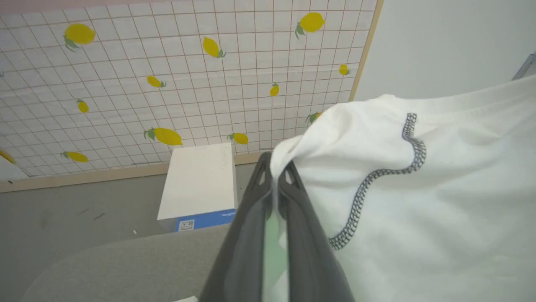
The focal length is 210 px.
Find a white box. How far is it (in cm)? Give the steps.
Location: (201, 180)
Edges: (163, 191), (235, 183)
Size in the image = √((235 - 163)² + (191 - 183)²) = 72 px
Real size ≈ 23.4 cm
Depth = focal length · real size / size in the image = 210 · 23.4 / 72 = 68.2 cm
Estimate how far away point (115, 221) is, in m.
0.727
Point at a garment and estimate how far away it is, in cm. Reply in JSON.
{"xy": [419, 201], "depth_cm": 14.9}
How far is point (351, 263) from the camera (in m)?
0.135
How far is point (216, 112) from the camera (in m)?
0.708
